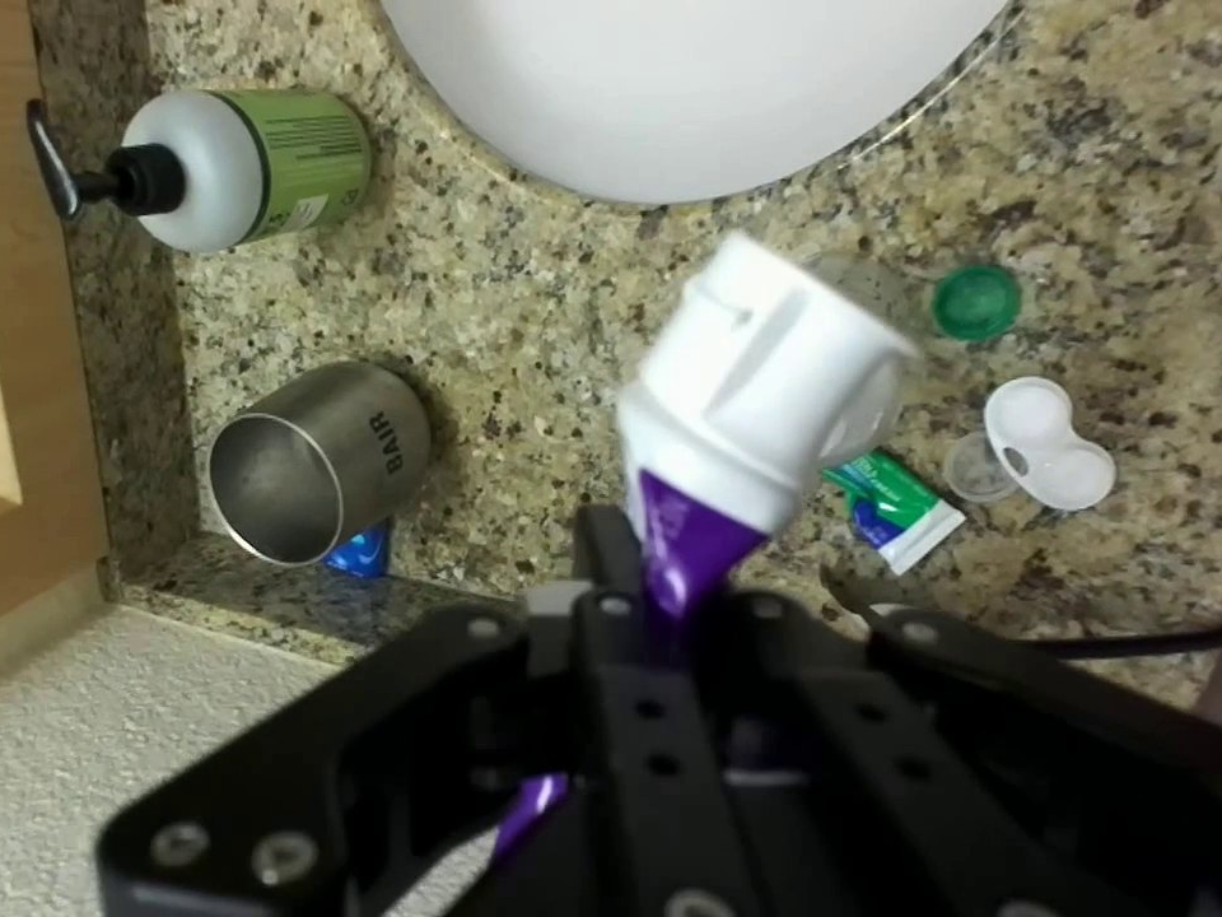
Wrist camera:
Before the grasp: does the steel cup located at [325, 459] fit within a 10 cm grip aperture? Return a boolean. true
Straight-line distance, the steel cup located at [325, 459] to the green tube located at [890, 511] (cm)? distance from the steel cup located at [325, 459] to the green tube located at [890, 511] is roughly 25.7 cm
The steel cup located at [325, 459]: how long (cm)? End to end, the steel cup located at [325, 459] spans about 12.1 cm.
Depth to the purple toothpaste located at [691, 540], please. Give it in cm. From the lens, the purple toothpaste located at [691, 540] is about 12.8 cm away.
